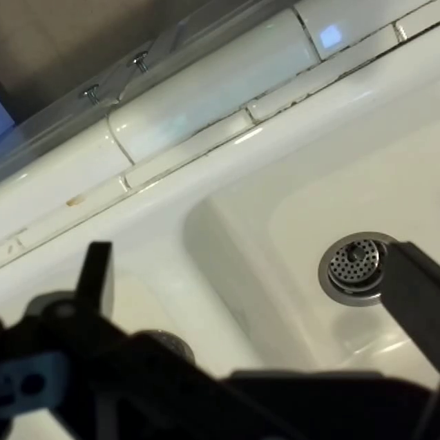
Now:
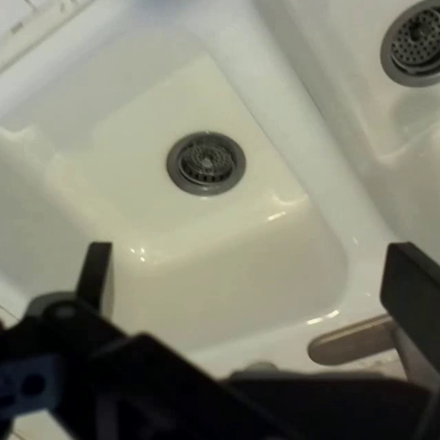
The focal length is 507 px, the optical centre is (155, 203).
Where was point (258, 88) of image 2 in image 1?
[194, 320]
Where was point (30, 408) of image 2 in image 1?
on the gripper
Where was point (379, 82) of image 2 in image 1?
[321, 297]
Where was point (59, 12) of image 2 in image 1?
[6, 252]
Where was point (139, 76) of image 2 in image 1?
hidden
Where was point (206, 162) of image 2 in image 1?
hidden
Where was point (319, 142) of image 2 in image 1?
hidden
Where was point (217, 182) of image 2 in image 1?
hidden
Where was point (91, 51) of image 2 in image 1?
[34, 285]
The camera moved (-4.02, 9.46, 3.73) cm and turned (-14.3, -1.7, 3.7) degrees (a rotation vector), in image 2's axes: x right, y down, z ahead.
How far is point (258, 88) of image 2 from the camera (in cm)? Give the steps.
Same point in image 1: (194, 320)
Lens distortion: small
With the camera's turn undone = (194, 320) rotated by (14.3, 1.7, -3.7) degrees = (211, 189)
Disparity in y = 189 - 88 = 101 px
Pixels from centre = 189 - 203 = -14 px
Depth = (focal length × move down - pixels from centre × move ahead) / disparity = (507 × 9.46 - (-14) × 3.73) / 101 = (4796.22 - (-52.22)) / 101 = 4848.44 / 101 = 48.0 cm
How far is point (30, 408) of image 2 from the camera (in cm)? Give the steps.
Same point in image 1: it moves with the camera, so can't triangulate
Depth by eye ≈ 11.5 cm
